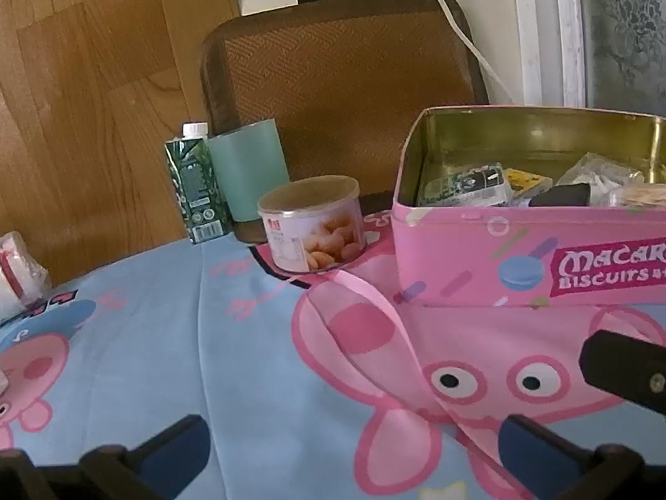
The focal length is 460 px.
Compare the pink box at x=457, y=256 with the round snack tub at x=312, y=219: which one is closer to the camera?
The pink box.
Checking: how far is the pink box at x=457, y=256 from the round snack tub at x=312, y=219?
Estimated: 125 millimeters.
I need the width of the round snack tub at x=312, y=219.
Something like 78 millimeters.
